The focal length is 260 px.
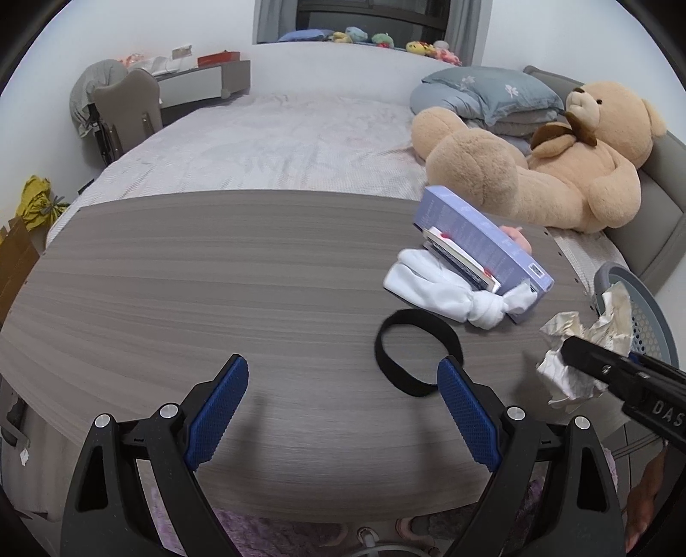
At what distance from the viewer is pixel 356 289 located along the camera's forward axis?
0.670ft

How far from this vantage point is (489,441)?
0.199ft

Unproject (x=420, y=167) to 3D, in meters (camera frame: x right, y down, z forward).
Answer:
(0.207, -0.321, 0.635)

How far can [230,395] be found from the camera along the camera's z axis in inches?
3.61

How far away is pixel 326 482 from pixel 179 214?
29.7 cm

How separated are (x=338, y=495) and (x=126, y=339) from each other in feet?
0.600

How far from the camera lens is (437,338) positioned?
180 millimetres

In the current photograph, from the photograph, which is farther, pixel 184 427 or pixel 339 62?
pixel 339 62

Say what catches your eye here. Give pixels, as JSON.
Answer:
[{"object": "black elastic band", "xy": [414, 349]}, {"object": "grey mesh trash basket", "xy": [643, 317]}]

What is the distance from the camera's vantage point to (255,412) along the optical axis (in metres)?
0.135

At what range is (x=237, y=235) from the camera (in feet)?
0.766

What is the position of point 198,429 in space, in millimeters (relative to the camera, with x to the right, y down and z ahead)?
(-45, 44, 63)

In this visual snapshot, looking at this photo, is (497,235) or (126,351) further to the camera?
(497,235)

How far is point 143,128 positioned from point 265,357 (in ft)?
4.715

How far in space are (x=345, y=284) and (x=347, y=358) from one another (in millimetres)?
63

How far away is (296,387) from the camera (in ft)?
0.487

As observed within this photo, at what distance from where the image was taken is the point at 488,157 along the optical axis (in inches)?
13.74
